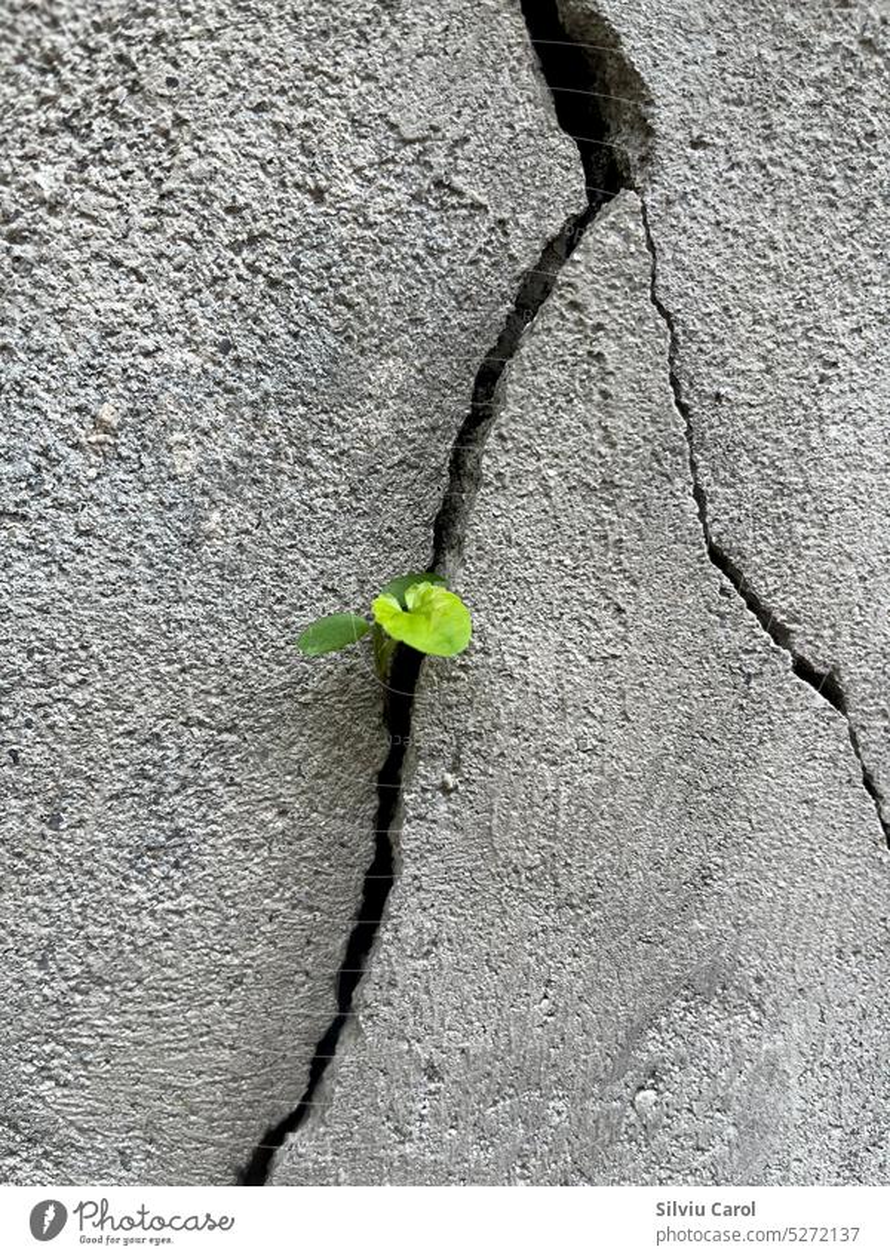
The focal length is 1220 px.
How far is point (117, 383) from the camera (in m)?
0.21
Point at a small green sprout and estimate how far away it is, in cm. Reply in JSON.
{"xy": [398, 622], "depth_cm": 21.0}
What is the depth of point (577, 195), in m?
0.23
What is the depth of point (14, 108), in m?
0.20
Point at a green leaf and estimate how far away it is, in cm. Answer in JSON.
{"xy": [426, 619], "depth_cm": 21.1}
